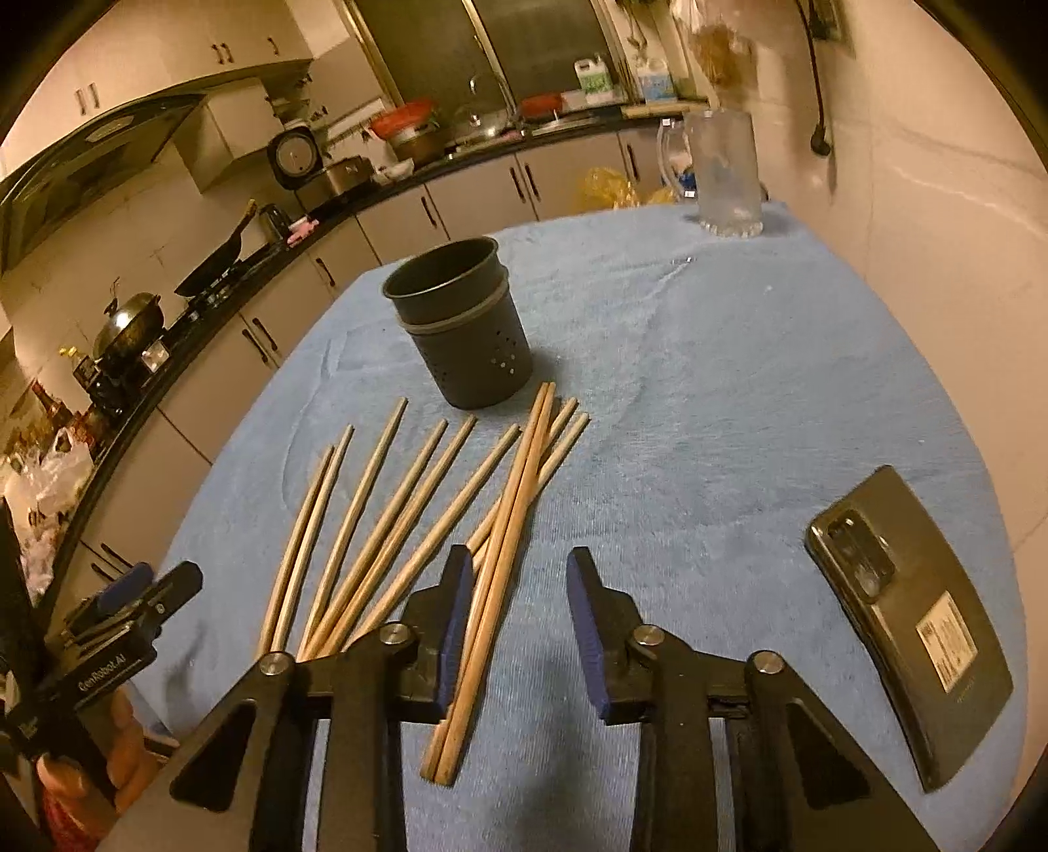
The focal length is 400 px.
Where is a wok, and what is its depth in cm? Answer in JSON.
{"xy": [227, 252], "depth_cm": 100.4}
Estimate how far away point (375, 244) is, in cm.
149.6
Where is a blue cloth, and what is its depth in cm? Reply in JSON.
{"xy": [744, 380], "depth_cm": 22.8}
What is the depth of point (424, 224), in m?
1.41
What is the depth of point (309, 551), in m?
0.25
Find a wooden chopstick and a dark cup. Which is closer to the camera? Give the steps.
Wooden chopstick: pixel (354, 510), depth ≈ 25.5 cm
Dark cup: pixel (452, 300), depth ≈ 22.0 cm
Comparison: 22.0 < 25.5
Closer to the camera: dark cup
